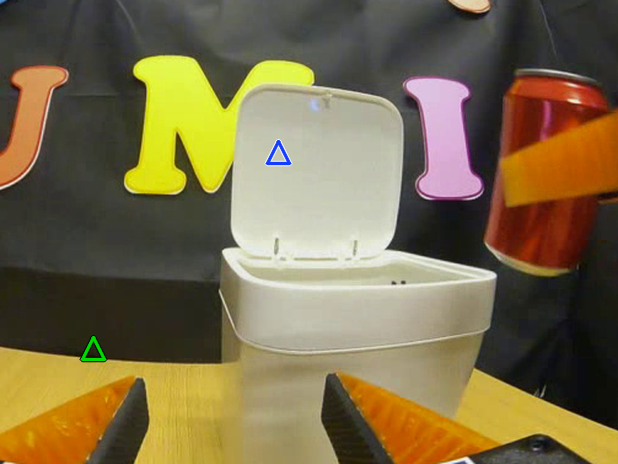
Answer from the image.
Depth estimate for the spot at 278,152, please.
36.2 centimetres.
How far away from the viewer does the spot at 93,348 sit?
55.2 centimetres.
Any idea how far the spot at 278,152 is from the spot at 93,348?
48.4 centimetres.
